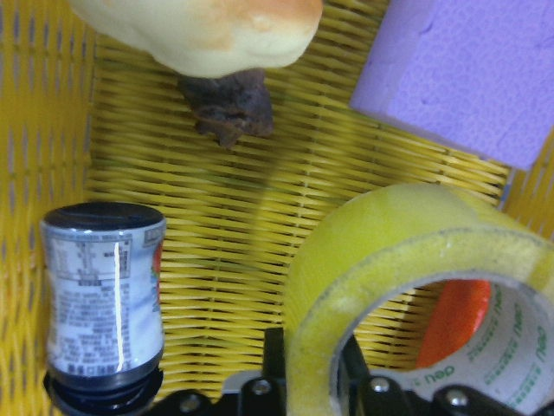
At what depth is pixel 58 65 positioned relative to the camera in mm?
161

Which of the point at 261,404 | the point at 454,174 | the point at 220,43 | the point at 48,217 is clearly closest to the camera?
the point at 261,404

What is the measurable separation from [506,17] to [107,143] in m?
0.171

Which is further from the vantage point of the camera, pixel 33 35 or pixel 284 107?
pixel 284 107

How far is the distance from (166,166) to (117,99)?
3.8 cm

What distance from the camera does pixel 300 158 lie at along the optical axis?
206 mm

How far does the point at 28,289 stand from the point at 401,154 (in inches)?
7.40

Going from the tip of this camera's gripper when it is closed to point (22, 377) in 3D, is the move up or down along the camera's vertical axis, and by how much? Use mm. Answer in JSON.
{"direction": "down", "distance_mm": 19}

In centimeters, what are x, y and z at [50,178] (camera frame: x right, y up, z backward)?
(-9.7, 1.3, -17.1)

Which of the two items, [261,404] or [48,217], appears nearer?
[261,404]

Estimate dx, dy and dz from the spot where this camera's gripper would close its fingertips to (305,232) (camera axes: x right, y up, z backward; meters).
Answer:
(0.003, 0.044, -0.059)

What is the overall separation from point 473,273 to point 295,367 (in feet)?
0.204

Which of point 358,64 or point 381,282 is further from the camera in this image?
point 358,64

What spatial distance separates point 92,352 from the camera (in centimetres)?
15.9

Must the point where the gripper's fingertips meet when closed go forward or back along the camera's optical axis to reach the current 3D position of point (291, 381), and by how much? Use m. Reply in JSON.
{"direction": "back", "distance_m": 0.029}

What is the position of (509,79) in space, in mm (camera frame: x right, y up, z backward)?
(81, 45, -141)

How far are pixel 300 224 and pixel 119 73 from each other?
4.51 inches

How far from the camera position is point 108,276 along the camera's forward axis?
0.511 feet

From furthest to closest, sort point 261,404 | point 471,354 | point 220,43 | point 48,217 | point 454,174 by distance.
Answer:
point 454,174, point 471,354, point 48,217, point 220,43, point 261,404

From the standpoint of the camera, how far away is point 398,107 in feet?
0.465

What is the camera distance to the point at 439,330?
231 mm

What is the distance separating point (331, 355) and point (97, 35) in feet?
0.536

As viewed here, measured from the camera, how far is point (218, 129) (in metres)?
0.181

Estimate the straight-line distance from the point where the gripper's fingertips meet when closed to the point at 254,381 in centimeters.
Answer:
5.0

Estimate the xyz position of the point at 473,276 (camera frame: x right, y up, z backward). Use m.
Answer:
(0.059, -0.021, -0.122)

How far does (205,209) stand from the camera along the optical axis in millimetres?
206

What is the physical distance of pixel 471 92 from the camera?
5.56 inches
